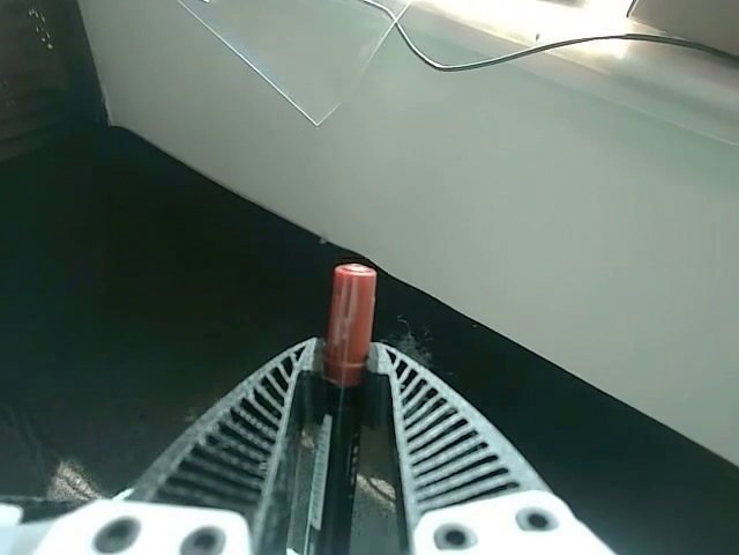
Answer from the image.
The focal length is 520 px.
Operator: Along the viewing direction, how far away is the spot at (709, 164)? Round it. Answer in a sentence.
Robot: The spot at (709, 164) sits about 29 centimetres away.
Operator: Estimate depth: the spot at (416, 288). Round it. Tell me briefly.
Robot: 53 centimetres, roughly.
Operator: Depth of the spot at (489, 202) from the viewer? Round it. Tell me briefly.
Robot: 41 centimetres.
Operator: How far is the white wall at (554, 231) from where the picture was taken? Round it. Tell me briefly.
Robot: 39 centimetres or so.
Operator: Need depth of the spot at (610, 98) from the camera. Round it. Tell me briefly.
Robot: 30 centimetres, roughly.
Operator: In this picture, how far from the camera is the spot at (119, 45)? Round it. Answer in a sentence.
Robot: That's 60 centimetres.
